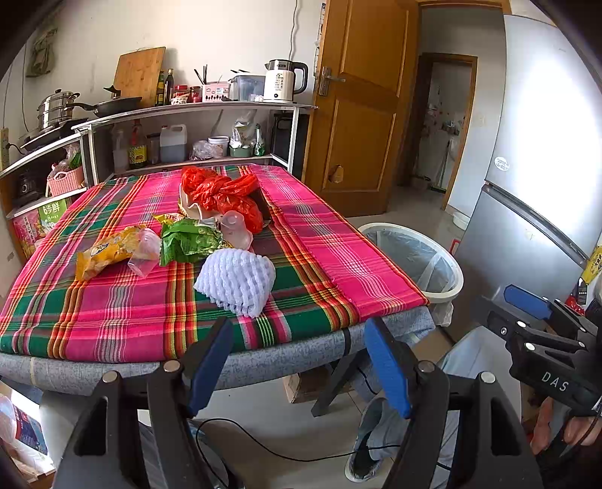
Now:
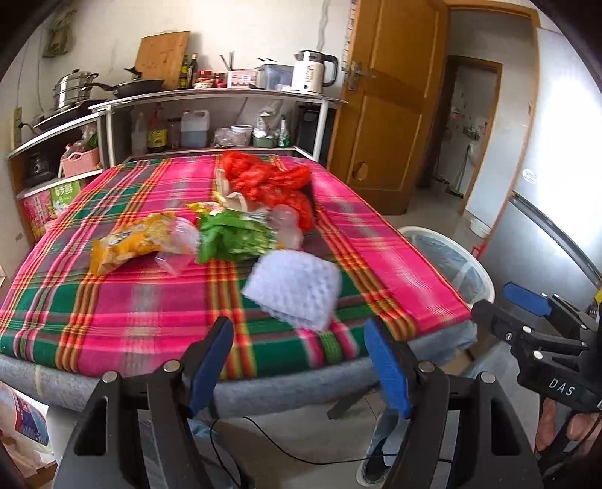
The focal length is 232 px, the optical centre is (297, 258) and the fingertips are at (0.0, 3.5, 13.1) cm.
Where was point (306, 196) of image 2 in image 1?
[255, 201]
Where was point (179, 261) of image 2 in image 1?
[147, 265]
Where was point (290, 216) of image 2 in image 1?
[238, 220]
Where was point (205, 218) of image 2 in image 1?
[168, 227]
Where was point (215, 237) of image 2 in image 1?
[172, 242]
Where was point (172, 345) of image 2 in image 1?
[137, 332]
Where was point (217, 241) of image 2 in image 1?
[174, 246]
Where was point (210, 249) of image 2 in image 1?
[169, 253]
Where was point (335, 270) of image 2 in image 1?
[268, 263]
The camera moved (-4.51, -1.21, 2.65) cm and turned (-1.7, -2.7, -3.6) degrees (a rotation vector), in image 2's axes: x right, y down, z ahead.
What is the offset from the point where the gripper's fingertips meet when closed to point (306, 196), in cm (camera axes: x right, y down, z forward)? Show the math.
Match in image 1: (255, 201)
Lens distortion: small
Corrected for the turn = (255, 201) rotated by (1.7, 2.7, 3.6) degrees = (270, 192)
Disparity in x = 270 - 306 = -36 px
Pixels from centre = 270 - 297 = -27 px
Depth = (focal length * move right - pixels from centre * move ahead) / disparity = (232 * (-4.51) - (-27) * 2.65) / (-36) = (-1046.32 - (-71.55)) / (-36) = -974.77 / (-36) = 27.1 cm
Right of the camera: about 1.1 cm
Down from the camera: about -7.5 cm
Offset = (right, down, depth) - fingertips = (1.1, -7.5, 27.1) - (0.0, 3.5, 13.1) = (1.1, -11.0, 14.0) cm
Between the fingers? no
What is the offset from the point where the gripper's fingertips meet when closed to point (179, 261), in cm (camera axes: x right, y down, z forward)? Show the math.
Match in image 1: (147, 265)
Lens distortion: too large to triangulate
Depth by eye: about 20.4 cm
Right of the camera: about -11.5 cm
Down from the camera: about 0.3 cm
Offset = (right, down, depth) - fingertips = (-11.5, 0.3, 20.4) - (0.0, 3.5, 13.1) = (-11.5, -3.2, 7.3) cm
Between the fingers? no
